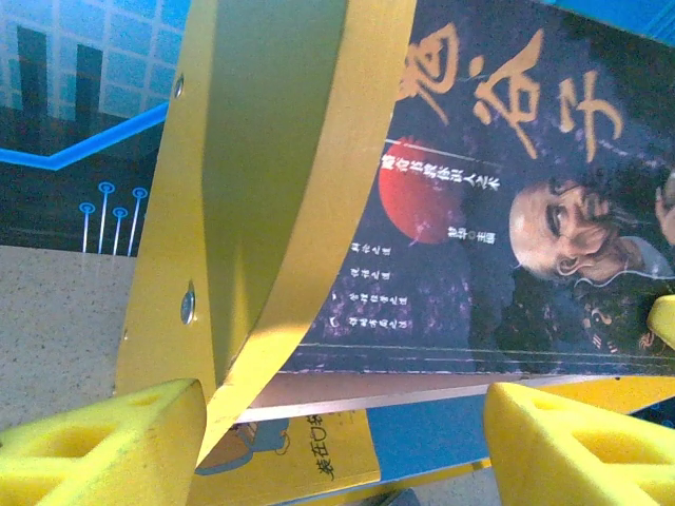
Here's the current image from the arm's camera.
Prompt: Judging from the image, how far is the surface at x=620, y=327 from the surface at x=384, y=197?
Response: 4.8 in or so.

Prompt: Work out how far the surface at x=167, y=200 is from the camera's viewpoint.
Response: Roughly 8.3 in from the viewpoint.

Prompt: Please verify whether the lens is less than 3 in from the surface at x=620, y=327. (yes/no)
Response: no

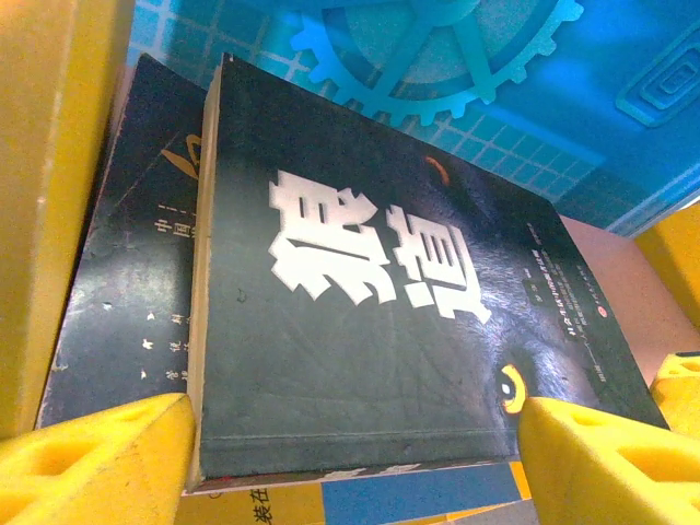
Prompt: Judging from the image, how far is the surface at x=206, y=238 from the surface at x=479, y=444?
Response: 4.0 in or so.

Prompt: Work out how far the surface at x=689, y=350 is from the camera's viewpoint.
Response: Roughly 14.1 in from the viewpoint.

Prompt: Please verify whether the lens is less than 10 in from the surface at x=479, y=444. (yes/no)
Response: yes

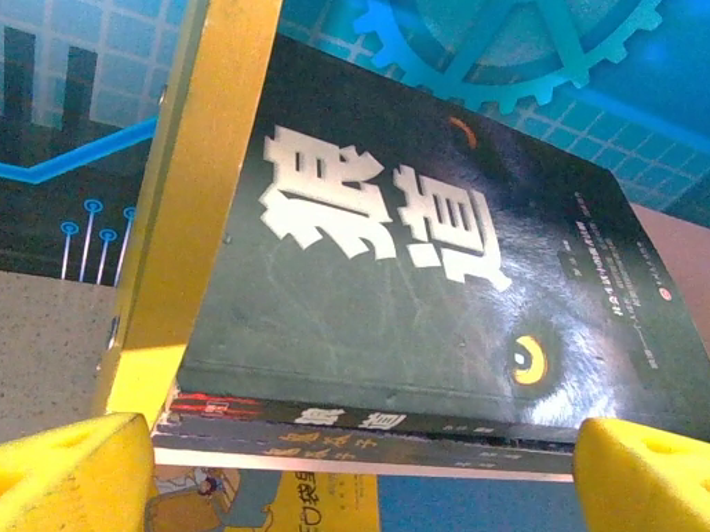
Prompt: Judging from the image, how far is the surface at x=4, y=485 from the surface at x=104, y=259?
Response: 22.3 in or so.

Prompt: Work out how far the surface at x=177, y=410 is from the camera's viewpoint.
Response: Roughly 4.9 in from the viewpoint.

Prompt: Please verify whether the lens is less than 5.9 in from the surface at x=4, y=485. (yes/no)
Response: yes

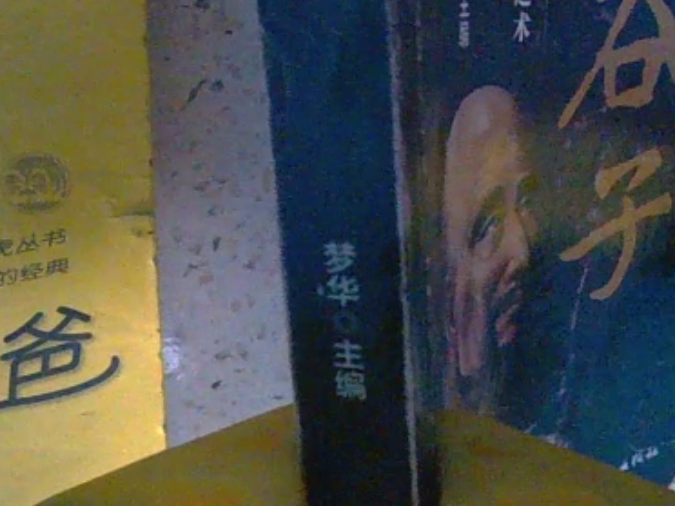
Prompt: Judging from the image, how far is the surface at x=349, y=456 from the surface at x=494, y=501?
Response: 0.6 in or so.

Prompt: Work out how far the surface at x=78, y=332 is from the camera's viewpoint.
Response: Roughly 4.9 in from the viewpoint.

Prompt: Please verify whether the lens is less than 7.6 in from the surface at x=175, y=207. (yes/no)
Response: yes

